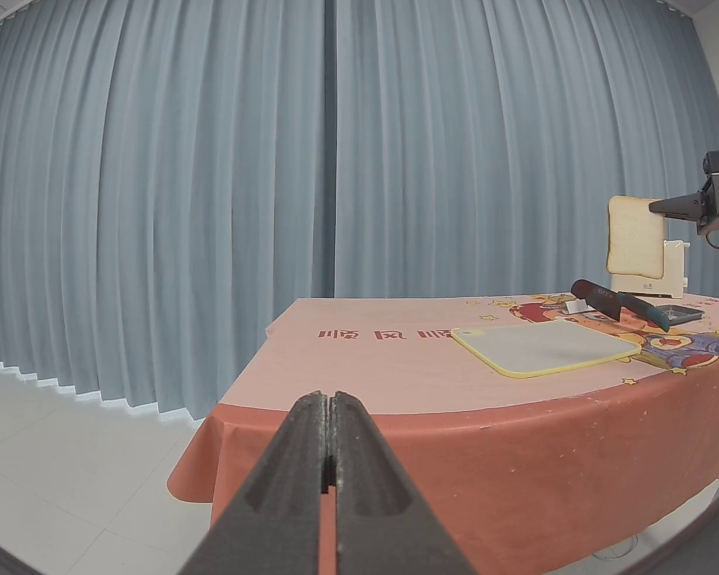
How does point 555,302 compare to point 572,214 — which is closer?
point 555,302

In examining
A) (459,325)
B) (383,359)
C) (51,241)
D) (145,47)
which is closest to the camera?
(383,359)

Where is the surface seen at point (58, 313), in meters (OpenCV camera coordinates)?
(-1.680, 0.218, 1.242)

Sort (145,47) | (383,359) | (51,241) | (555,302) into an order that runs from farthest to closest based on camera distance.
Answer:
(51,241) → (145,47) → (555,302) → (383,359)

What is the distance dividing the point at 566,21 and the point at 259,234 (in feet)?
6.980

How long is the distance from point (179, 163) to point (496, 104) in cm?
154.7

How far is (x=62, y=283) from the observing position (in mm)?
1213

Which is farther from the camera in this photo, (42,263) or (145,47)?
(42,263)

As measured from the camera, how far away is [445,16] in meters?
1.177

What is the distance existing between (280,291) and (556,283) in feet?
4.406

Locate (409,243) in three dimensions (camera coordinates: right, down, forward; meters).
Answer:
(0.225, -0.192, 1.350)

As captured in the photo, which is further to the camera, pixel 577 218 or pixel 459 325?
pixel 577 218

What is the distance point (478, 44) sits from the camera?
121.4 cm

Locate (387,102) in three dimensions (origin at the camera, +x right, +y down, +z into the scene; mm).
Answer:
(141, -804, 1201)

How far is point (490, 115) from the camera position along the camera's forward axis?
1.264 meters

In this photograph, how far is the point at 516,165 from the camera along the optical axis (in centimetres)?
129.7

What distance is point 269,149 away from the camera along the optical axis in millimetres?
1191

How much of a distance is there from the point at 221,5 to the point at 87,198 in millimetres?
1267

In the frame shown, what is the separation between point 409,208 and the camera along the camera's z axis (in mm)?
1323

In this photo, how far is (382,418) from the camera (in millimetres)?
270

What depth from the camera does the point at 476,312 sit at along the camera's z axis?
674 mm

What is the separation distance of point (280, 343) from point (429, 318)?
1.027ft

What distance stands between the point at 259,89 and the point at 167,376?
4.832ft
